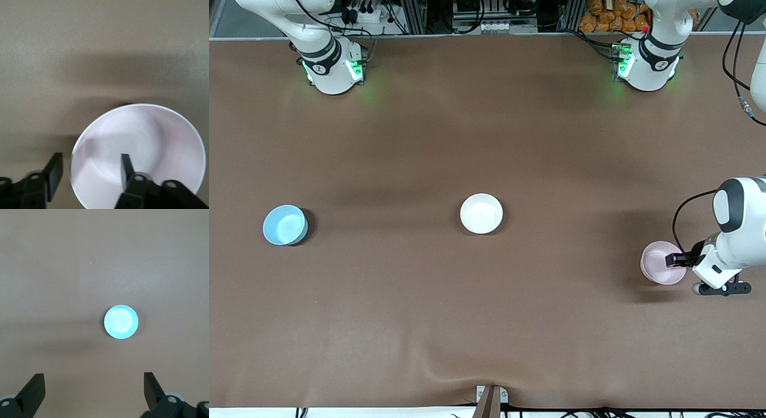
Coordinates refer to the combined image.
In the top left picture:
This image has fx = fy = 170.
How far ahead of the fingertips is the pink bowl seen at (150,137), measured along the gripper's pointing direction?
Approximately 2.8 centimeters
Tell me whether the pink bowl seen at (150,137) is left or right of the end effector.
Right
